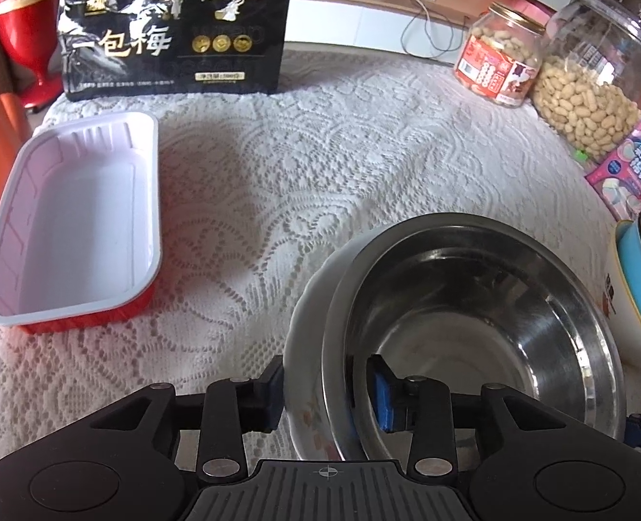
Measured from the camera, the steel bowl at <480, 305> sits behind the white flowered bowl at <307, 344> by 2.5 in.
A straight line from the black snack bag at <172, 31> to the white flowered bowl at <307, 344> would be 12.1 in long.
Taking the spot at <412, 401> as the reference, the black snack bag at <172, 31> is farther away by 6.7 in.
From the lens, the spot at <555, 474> is about 1.9 in away.
The camera is separated from the spot at <595, 177> by 14.6 in.
A string stretched from the spot at <391, 41> to the steel bowl at <480, 305> would measure 66.2 in.
